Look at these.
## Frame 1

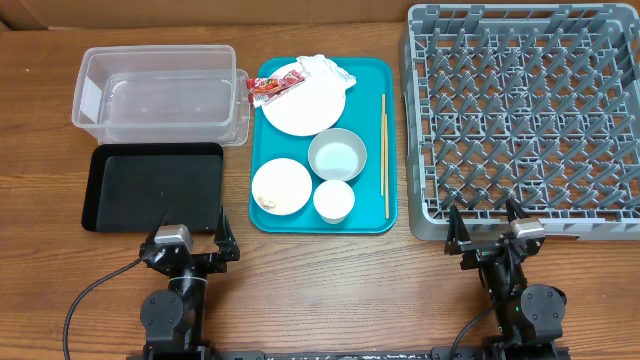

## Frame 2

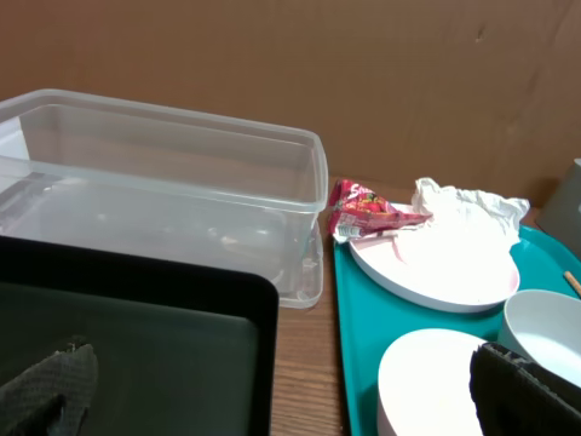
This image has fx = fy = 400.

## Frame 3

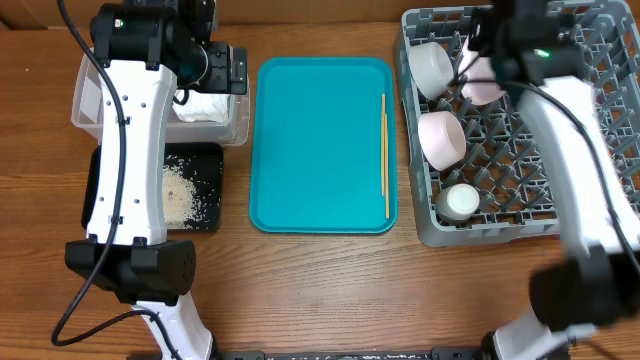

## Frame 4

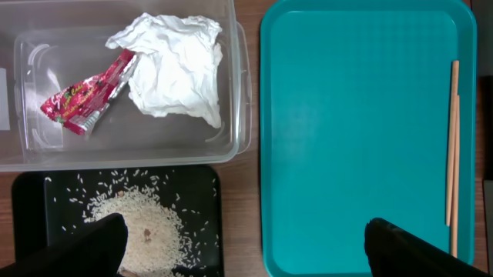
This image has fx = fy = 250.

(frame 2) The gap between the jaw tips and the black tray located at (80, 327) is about 25.2 cm.
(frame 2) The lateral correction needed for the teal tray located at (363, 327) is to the right.
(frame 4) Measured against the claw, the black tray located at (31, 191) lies left.
